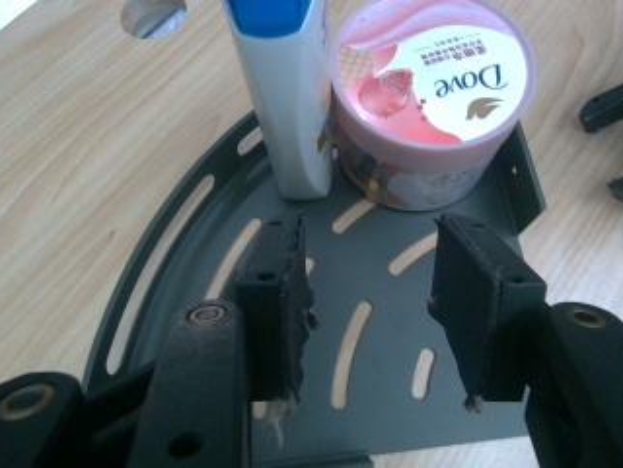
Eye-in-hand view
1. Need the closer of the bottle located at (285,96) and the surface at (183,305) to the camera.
Of the surface at (183,305) and the bottle located at (285,96), the one nearer the lens is the bottle located at (285,96).
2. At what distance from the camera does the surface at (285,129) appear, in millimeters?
The range from the camera to the surface at (285,129) is 169 mm.
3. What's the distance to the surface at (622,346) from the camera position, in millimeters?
The range from the camera to the surface at (622,346) is 61 mm.
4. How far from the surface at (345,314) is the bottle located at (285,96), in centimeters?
Straight-line distance, the bottle located at (285,96) to the surface at (345,314): 12.2 cm.
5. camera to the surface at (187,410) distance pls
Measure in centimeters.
Seen from the camera, the surface at (187,410) lies at a depth of 5.5 cm.
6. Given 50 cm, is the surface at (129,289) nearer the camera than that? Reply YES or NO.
YES
